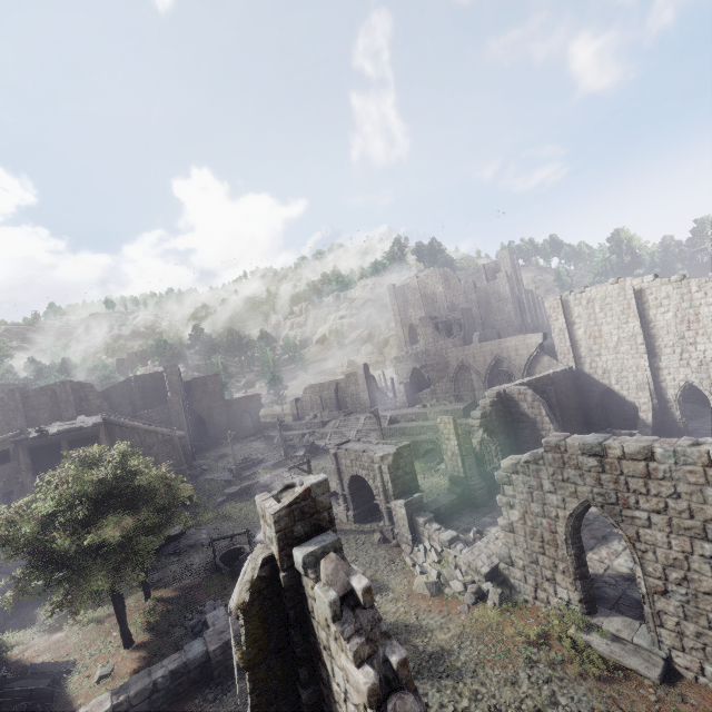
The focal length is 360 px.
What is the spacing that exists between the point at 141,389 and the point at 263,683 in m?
50.5

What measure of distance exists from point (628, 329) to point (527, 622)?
22452mm

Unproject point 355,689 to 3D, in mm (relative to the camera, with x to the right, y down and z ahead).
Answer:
(-8, 4895, 5230)

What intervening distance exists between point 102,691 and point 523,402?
2440 centimetres

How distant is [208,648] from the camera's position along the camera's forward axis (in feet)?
40.8

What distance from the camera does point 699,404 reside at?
30.1m

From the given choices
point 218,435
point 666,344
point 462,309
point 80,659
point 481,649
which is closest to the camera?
point 481,649

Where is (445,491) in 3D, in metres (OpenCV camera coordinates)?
(6.55, 9.88, 26.03)

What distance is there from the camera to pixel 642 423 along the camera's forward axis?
25172 mm

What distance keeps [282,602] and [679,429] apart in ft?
98.0

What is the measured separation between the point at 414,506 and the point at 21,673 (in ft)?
58.5

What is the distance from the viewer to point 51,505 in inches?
503

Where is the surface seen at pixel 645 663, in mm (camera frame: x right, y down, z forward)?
(8109, 8607, 9961)

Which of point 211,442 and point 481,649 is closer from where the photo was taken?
point 481,649

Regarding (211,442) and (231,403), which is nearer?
(211,442)

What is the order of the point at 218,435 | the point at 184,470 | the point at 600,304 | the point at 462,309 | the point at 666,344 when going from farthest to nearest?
the point at 218,435
the point at 462,309
the point at 184,470
the point at 600,304
the point at 666,344

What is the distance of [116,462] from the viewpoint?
14398 mm

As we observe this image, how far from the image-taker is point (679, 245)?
65812 mm

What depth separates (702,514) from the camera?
8.80m

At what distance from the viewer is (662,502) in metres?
9.45

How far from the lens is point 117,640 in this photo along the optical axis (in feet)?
51.6

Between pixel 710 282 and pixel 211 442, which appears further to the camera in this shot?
pixel 211 442

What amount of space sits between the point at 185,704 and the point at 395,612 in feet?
25.3
